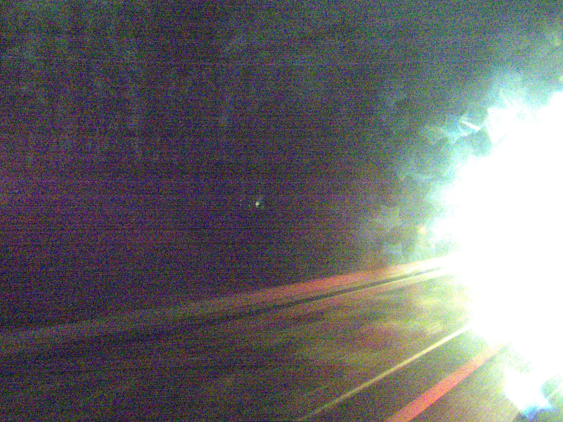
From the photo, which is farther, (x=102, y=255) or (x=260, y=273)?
(x=260, y=273)

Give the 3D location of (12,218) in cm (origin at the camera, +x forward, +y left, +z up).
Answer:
(584, 455, -12)

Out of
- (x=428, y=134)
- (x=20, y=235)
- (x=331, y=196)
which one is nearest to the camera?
(x=20, y=235)

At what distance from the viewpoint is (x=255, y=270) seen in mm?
30639

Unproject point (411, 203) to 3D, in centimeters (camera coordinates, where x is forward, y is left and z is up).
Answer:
(1163, -432, 24)

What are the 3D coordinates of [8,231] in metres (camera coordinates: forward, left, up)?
(5.21, 4.12, -0.29)

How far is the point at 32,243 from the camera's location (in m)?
5.32

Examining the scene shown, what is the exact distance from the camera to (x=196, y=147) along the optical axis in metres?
21.1

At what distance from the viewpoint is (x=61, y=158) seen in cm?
1231

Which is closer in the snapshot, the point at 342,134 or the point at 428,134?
the point at 342,134

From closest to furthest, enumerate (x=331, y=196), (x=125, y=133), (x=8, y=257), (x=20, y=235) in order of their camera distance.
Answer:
(x=20, y=235), (x=8, y=257), (x=331, y=196), (x=125, y=133)

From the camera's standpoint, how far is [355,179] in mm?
8657

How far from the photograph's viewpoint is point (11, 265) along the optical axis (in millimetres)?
6445

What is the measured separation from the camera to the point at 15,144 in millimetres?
38021

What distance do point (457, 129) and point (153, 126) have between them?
39530mm

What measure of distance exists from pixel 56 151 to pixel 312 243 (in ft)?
30.5

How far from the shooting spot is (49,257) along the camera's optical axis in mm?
5217

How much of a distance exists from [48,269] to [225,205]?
9.30m

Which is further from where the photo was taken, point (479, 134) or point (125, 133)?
point (125, 133)

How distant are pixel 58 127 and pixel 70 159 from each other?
1166mm

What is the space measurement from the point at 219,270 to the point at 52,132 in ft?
26.7

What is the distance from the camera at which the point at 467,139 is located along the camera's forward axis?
160 ft

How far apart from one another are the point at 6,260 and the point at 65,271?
110cm
